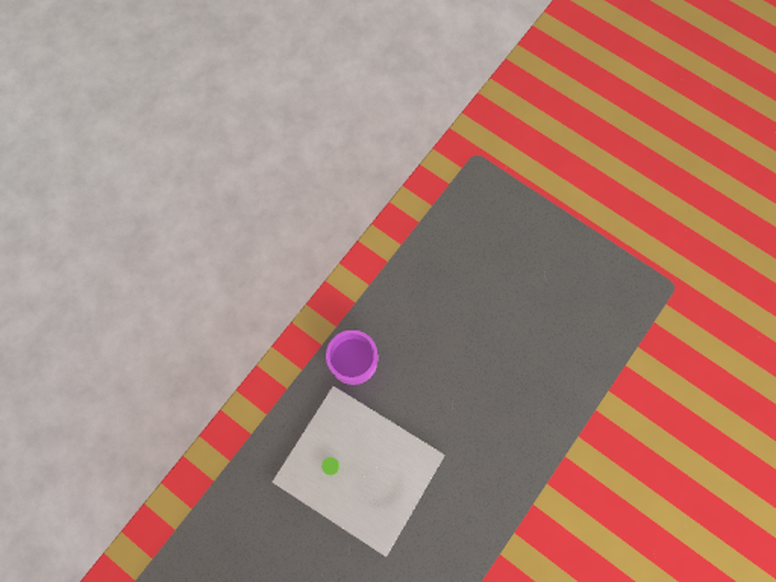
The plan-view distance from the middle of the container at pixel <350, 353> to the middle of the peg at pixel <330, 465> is 0.113 m.
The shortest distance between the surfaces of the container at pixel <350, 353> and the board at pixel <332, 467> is 0.008 m.
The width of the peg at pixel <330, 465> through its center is 0.018 m.
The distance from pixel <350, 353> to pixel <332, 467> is 0.120 m.
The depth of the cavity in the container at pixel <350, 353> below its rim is 0.024 m.
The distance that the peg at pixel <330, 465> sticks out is 0.009 m.
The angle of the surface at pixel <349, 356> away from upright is 90°.
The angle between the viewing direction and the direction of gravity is 16°.
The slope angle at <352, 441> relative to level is 0°.
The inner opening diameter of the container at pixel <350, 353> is 0.046 m.
